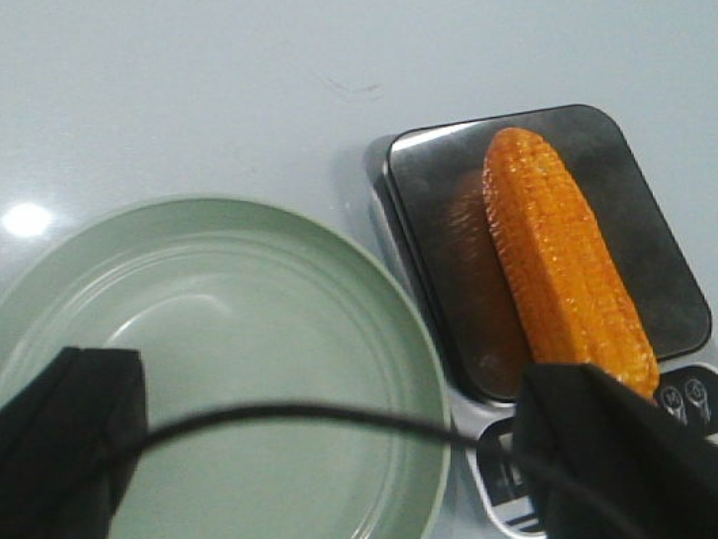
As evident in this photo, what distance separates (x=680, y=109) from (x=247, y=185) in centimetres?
29.1

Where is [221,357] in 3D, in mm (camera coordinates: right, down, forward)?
(-63, 40, 306)

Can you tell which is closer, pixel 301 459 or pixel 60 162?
pixel 301 459

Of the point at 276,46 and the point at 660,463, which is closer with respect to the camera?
the point at 660,463

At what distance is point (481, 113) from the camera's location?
404 mm

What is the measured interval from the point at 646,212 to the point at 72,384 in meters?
0.325

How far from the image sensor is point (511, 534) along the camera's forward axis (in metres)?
0.289

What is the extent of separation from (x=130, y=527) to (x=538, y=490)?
0.226 meters

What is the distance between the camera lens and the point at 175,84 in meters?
0.367

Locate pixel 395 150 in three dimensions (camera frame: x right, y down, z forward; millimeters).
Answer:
(18, -60, 332)

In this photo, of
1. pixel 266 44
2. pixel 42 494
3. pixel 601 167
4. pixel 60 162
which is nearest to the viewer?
pixel 42 494

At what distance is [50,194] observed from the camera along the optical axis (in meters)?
0.327

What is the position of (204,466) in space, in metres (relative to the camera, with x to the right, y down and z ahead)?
(-0.066, 0.084, 0.286)

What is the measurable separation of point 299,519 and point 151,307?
0.114 meters

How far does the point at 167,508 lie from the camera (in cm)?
27.6

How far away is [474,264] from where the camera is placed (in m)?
0.319

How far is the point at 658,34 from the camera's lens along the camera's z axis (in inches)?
18.29

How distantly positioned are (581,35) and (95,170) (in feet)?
1.058

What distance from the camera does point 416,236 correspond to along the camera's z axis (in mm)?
317

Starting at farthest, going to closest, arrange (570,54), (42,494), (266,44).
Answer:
(570,54) > (266,44) > (42,494)

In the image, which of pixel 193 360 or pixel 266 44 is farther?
pixel 266 44

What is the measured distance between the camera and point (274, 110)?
374 mm
